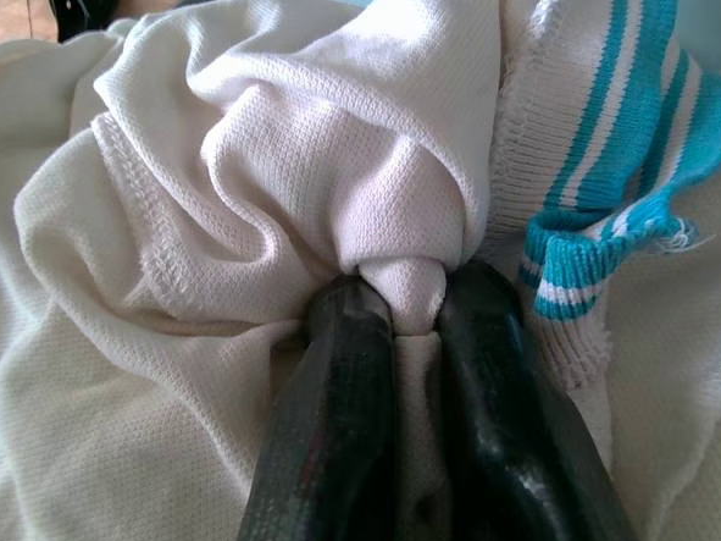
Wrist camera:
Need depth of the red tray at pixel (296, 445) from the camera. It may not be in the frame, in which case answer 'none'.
none
Please compare the teal-striped cuff at pixel (610, 154) and the point at (12, 276) and say which is nearer to the camera. It may not be in the frame, in which case answer 'none'.
The teal-striped cuff at pixel (610, 154), by the look of it.
